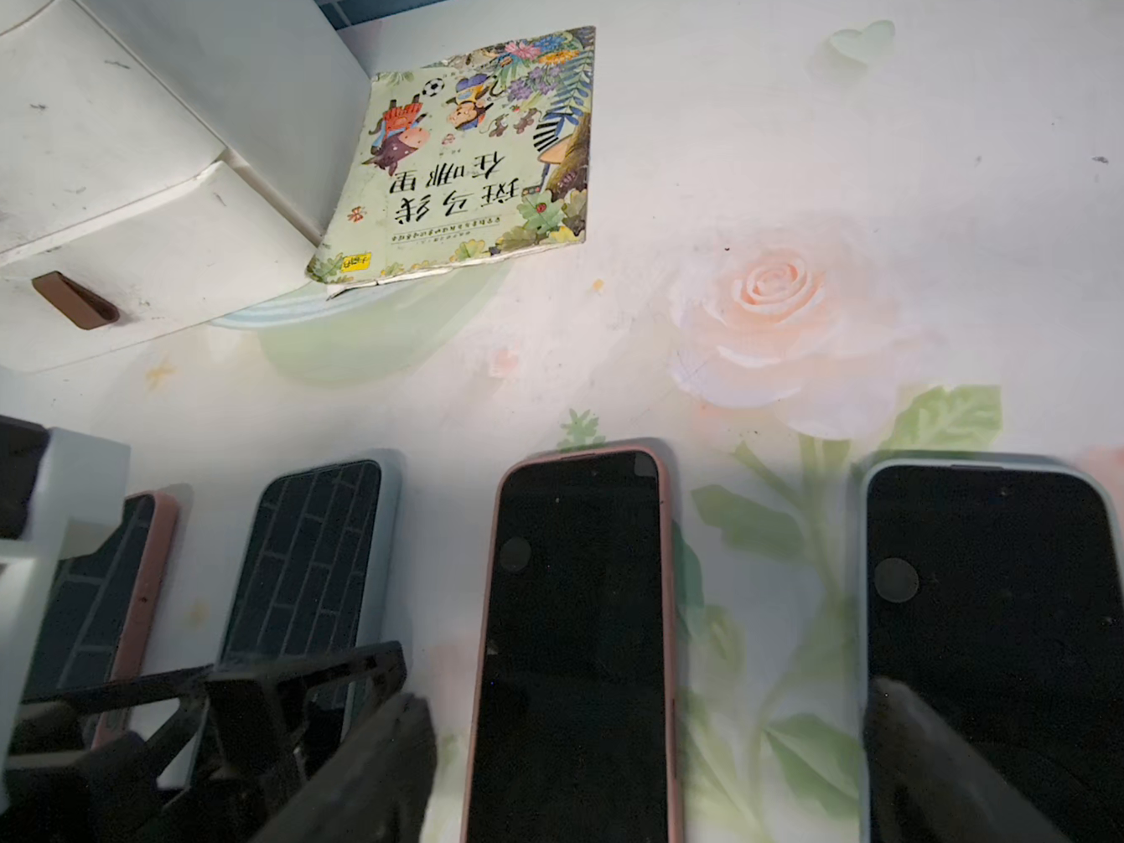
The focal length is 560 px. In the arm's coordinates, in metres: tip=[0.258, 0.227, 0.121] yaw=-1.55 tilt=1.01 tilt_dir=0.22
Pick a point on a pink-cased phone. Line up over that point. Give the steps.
Pink-cased phone: pixel (612, 448)
Going straight down, the gripper lands at: (736, 725)
Gap right in the image ≈ -0.042 m
Gap up in the image ≈ 0.094 m
Image right, in the arm's axes = (cos(yaw), sin(yaw)) = (cos(-1.55), sin(-1.55)) = (0.021, -1.000)
Image up, in the arm's axes = (-sin(yaw), cos(yaw)) = (1.000, 0.021)
Move = gap right × image right + gap up × image up = -0.042 × (0.021, -1.000) + 0.094 × (1.000, 0.021) = (0.093, 0.044) m
Target = tip + move = (0.258, 0.227) + (0.093, 0.044) = (0.351, 0.271) m
Length of the move = √(0.093² + 0.044²) = 0.103 m
Lined up before moving (within 0.02 m)? 0.103 ≥ 0.02, so no
